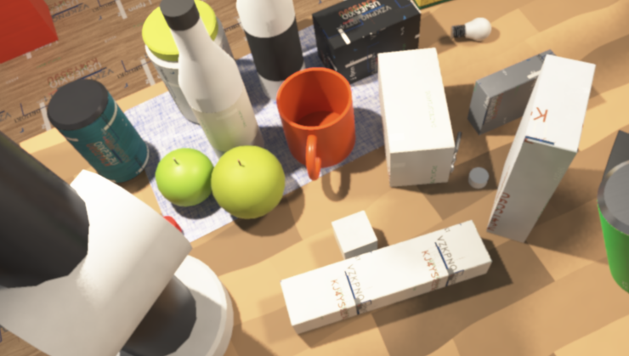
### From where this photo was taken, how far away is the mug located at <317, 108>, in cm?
66.1

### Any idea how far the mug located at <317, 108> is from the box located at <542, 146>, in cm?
30.7

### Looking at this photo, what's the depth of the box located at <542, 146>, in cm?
41.3

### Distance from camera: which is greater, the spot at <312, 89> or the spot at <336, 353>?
spot at <312, 89>

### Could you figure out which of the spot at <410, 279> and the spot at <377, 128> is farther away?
spot at <377, 128>

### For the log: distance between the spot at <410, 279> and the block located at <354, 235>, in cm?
7.0

